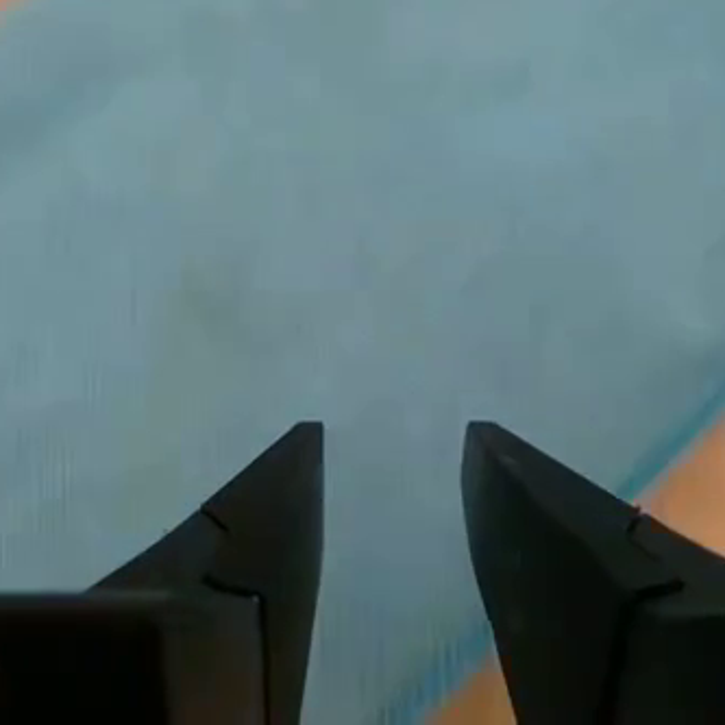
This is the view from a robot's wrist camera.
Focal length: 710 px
Robot self-check: advance 10 centimetres in gripper direction; still short of the teal blue towel at (386,188)? Reply YES or NO.
NO

Where does the teal blue towel at (386,188) lie vertically with respect to the gripper's line of approach, according to the wrist camera? A rough figure will do. Write numbers in words.
up three centimetres

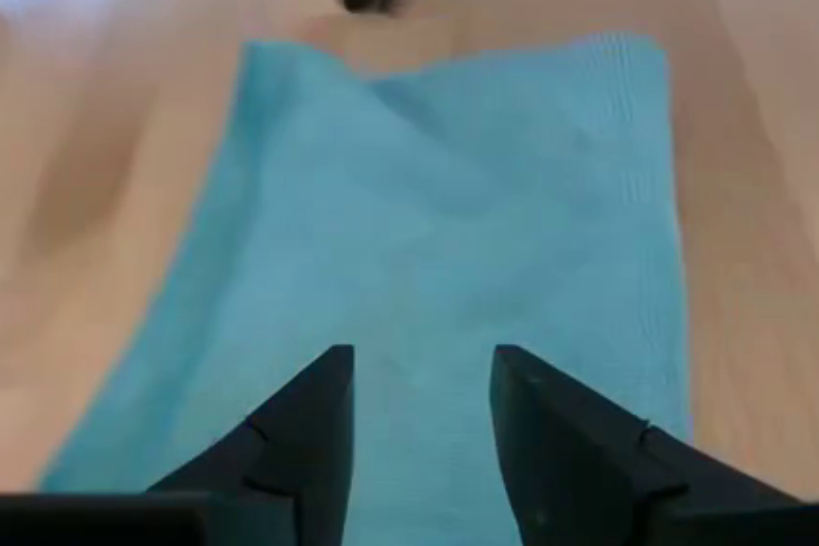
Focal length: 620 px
Robot self-check: advance 5 centimetres in gripper direction; still short of the teal blue towel at (438,210)? Reply YES or NO.
YES

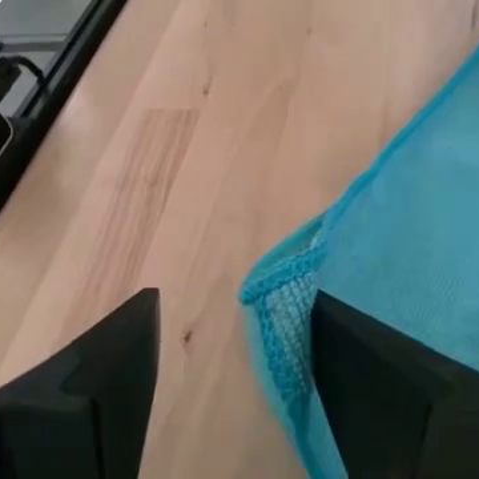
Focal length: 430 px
Robot self-check: advance 2.3 centimetres in gripper direction; still short of the teal blue microfiber towel at (467,244)? Reply YES or NO.
YES

